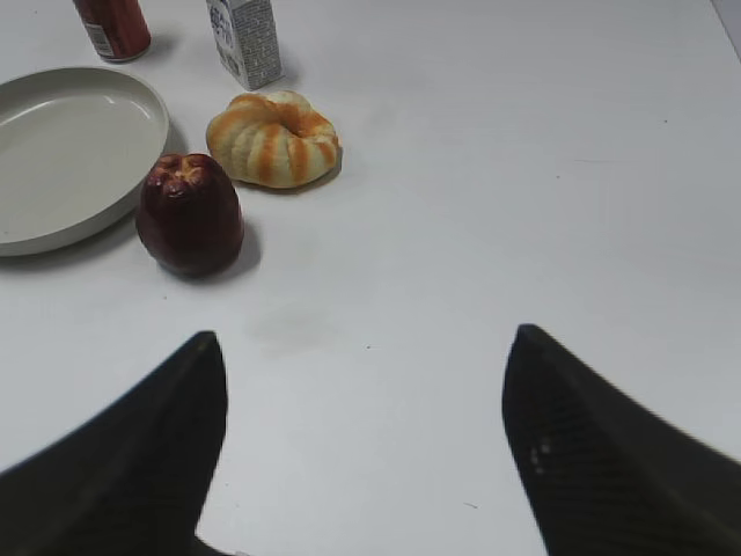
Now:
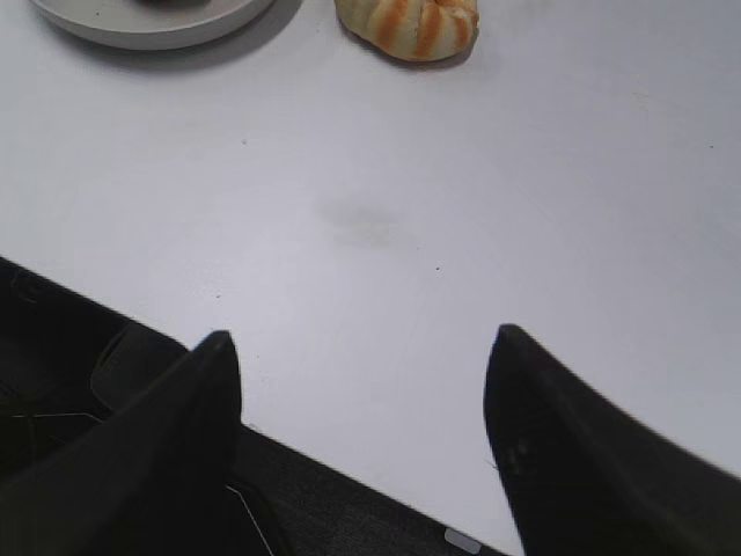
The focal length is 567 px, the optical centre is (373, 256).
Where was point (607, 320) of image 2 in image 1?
hidden
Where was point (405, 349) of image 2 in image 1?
[364, 427]
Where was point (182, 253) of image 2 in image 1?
hidden
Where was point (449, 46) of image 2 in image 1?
[321, 166]
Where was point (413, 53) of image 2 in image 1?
[293, 180]
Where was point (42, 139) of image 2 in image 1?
out of view
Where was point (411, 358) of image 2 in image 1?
[372, 433]
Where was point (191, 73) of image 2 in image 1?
[101, 256]
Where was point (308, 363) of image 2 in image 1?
[278, 473]
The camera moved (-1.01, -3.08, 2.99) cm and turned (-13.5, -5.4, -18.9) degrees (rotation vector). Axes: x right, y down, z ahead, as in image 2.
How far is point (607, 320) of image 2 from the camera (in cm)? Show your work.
In image 1: hidden, so can't triangulate
Depth ≈ 31.1 cm
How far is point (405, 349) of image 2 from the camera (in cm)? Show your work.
In image 1: (364, 427)
Lens distortion: small
With the camera's turn undone = (364, 427) rotated by (13.5, 5.4, 18.9) degrees = (385, 288)
Disparity in y = 288 - 349 = -61 px
Pixels from centre = 288 - 256 = 32 px
Depth = (focal length * move down - pixels from centre * move ahead) / disparity = (567 * (-3.08) - 32 * 2.99) / (-61) = (-1746.36 - 95.68) / (-61) = -1842.04 / (-61) = 30.2 cm
